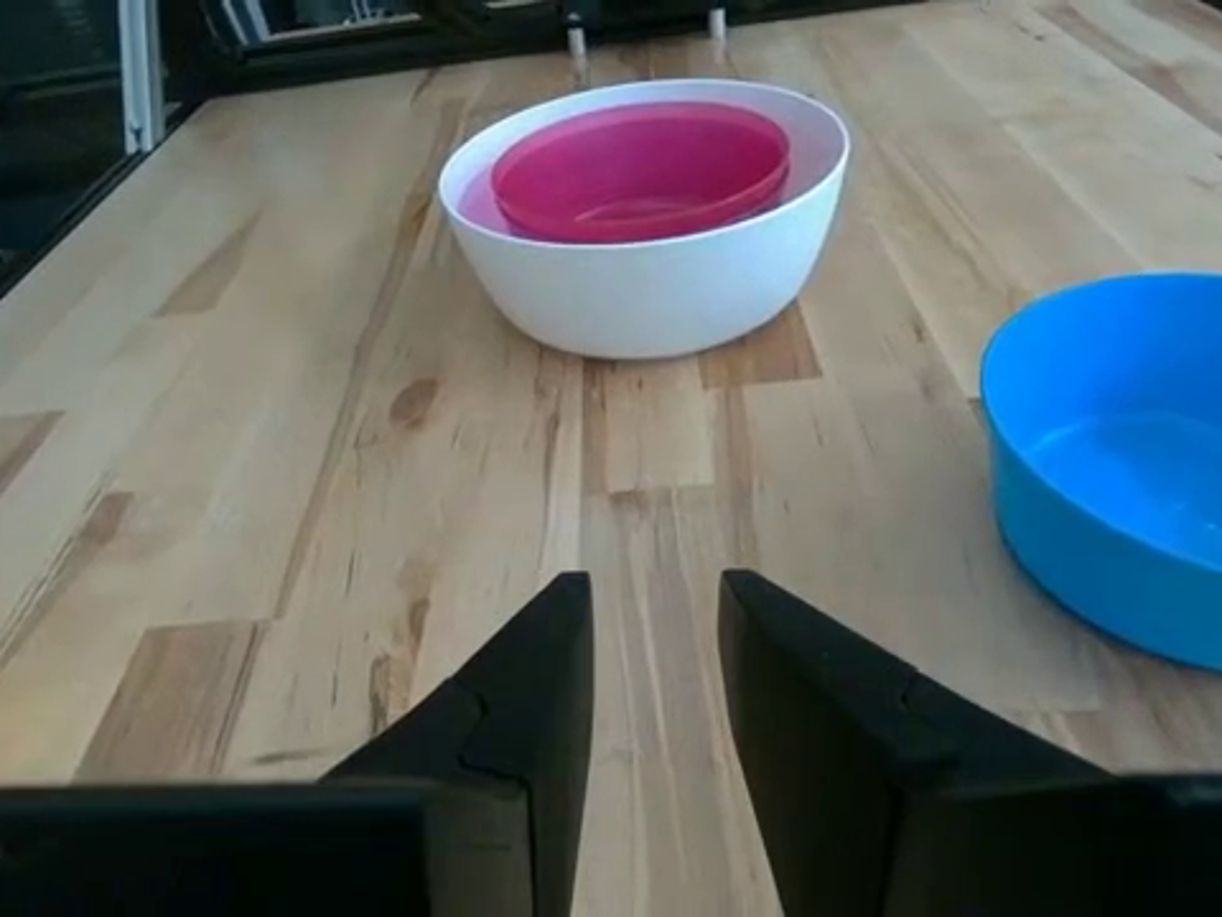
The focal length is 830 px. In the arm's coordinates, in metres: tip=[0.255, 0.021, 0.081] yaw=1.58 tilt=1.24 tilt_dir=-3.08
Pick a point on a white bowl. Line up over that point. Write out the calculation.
White bowl: at (647, 276)
Where the gripper would land: below the picture
Error right in the picture ≈ 0.005 m
Error up in the picture ≈ 0.185 m
Picture right, in the arm's axes = (cos(yaw), sin(yaw)) = (cos(1.58), sin(1.58)) = (-0.009, 1.000)
Picture up, in the arm's axes = (-sin(yaw), cos(yaw)) = (-1.000, -0.009)
Move = error right × picture right + error up × picture up = 0.005 × (-0.009, 1.000) + 0.185 × (-1.000, -0.009) = (-0.185, 0.003) m
Target = tip + move = (0.255, 0.021) + (-0.185, 0.003) = (0.070, 0.024) m
Length of the move = √((-0.185)² + 0.003²) = 0.185 m
Lined up already (within 0.02 m)? 0.185 ≥ 0.02, so no
